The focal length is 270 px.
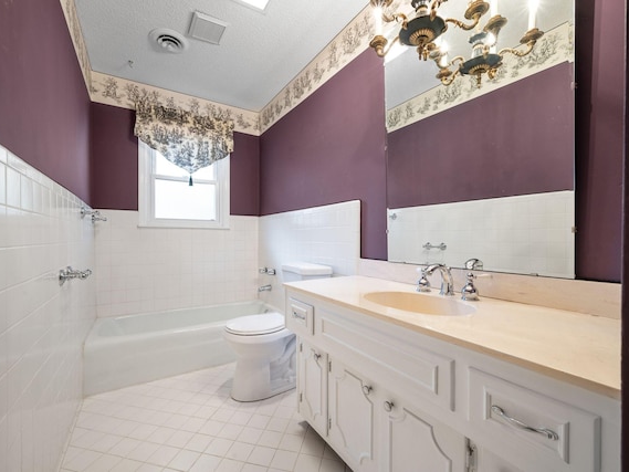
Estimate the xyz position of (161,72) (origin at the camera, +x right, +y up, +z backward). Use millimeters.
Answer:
(-1304, 1396, -2300)

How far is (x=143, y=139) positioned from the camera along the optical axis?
2.51 m

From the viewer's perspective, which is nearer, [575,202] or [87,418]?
[575,202]

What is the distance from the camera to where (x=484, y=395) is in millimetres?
663

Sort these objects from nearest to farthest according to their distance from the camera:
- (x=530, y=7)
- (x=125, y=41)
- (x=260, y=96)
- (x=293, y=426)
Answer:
(x=530, y=7), (x=293, y=426), (x=125, y=41), (x=260, y=96)

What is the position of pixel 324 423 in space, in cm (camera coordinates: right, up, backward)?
(5, -89, -130)

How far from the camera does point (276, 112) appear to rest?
2.77 meters

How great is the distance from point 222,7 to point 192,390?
2515mm

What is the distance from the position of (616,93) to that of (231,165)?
2849 mm

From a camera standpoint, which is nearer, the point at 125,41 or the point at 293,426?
the point at 293,426

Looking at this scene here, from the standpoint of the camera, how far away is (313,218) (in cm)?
221

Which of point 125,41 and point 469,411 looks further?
point 125,41

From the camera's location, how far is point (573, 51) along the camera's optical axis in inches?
37.7

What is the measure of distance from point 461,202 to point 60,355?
206 cm

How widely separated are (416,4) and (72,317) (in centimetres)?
235

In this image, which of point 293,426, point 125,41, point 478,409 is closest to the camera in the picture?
point 478,409

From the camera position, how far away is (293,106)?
2497mm

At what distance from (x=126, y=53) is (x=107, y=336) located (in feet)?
7.34

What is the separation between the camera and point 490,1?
1155 millimetres

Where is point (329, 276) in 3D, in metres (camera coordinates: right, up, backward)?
(0.11, -0.30, -2.00)

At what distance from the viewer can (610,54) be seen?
89 centimetres

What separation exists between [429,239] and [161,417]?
187 centimetres

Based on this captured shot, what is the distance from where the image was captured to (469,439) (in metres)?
0.75
